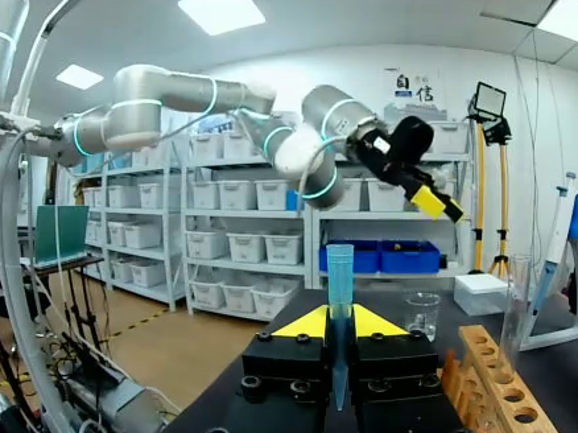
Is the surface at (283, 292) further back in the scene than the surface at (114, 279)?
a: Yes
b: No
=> b
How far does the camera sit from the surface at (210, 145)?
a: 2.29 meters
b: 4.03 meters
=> a
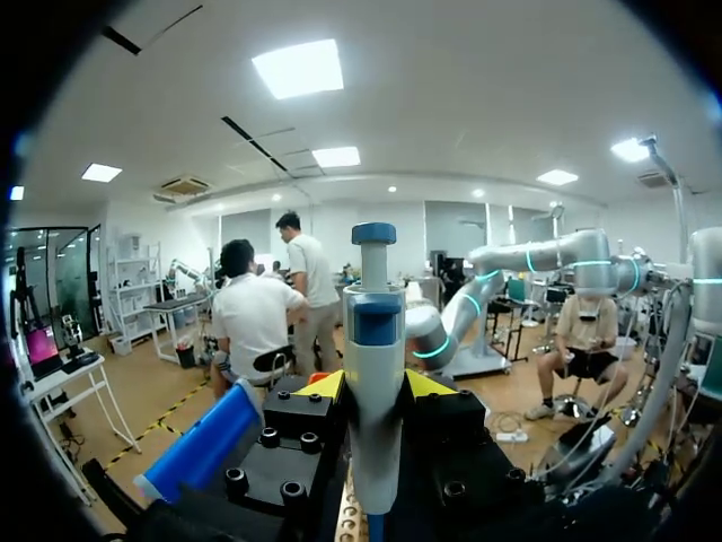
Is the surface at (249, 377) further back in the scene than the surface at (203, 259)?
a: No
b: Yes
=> a
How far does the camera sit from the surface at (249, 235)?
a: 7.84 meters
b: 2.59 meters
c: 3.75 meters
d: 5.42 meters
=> d
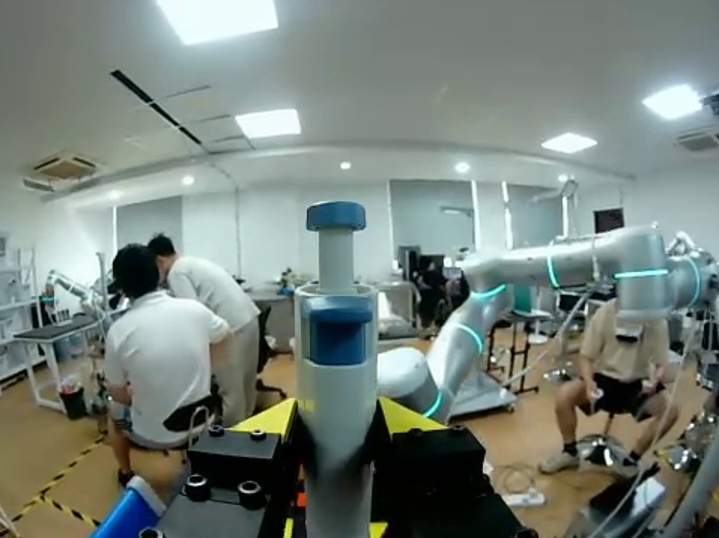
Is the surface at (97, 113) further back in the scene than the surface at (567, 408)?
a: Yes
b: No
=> a
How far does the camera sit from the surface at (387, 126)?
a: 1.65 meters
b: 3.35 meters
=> b
